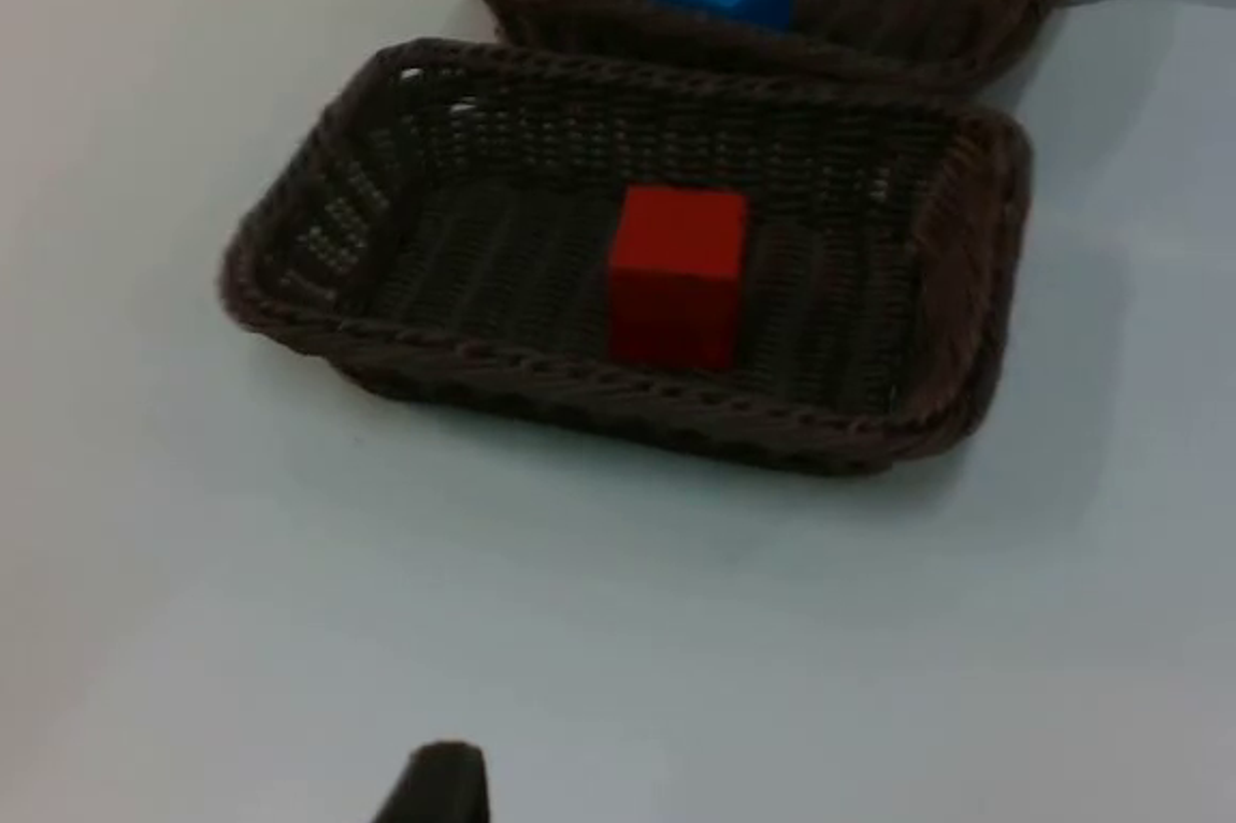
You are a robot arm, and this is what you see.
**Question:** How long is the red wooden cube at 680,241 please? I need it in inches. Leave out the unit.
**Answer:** 2.7

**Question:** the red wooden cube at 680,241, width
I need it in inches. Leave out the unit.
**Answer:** 1.9

